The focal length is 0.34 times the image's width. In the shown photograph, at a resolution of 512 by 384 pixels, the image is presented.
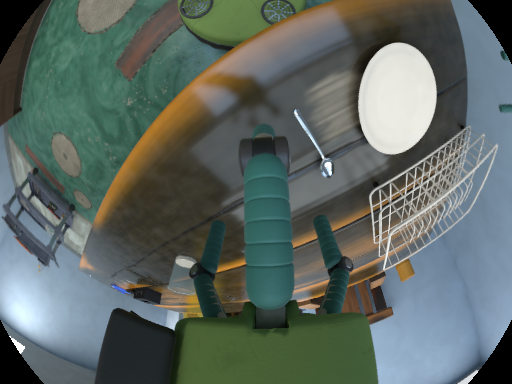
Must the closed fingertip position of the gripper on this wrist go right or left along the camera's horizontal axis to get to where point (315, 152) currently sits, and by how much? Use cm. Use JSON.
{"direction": "right", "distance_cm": 8.8}

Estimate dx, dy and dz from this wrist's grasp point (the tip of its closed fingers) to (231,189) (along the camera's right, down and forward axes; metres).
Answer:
(-0.054, -0.012, 0.180)

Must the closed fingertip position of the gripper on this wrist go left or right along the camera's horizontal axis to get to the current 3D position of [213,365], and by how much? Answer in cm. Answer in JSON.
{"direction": "left", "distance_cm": 2.0}

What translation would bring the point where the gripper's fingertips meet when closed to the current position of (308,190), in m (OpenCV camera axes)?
(0.092, -0.011, 0.190)

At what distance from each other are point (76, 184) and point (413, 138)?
246.1 cm

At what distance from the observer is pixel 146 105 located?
2.691 ft

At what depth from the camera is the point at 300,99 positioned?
20.7 cm

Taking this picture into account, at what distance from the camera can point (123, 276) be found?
0.741 metres

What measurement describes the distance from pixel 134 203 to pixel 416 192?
748 millimetres

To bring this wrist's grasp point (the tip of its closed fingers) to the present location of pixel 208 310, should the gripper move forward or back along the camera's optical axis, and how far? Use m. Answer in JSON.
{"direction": "back", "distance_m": 0.053}

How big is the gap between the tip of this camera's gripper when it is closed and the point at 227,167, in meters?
0.165

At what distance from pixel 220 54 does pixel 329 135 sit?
82.2 centimetres

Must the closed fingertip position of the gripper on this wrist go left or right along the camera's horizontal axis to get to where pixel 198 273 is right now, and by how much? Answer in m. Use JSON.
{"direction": "left", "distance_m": 0.050}

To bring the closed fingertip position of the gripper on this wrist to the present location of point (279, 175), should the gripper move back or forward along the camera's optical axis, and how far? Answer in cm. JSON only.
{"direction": "back", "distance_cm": 8.4}

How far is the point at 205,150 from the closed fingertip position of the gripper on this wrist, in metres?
0.168

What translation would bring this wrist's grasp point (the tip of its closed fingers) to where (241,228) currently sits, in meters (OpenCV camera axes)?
(-0.043, 0.077, 0.263)

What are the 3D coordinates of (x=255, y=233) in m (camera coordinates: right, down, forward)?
(0.000, 0.011, 0.043)

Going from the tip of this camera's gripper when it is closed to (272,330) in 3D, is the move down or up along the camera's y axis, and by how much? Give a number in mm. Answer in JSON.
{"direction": "down", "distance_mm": 25}

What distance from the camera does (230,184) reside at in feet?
0.998

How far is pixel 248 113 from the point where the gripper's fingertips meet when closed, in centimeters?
14.6
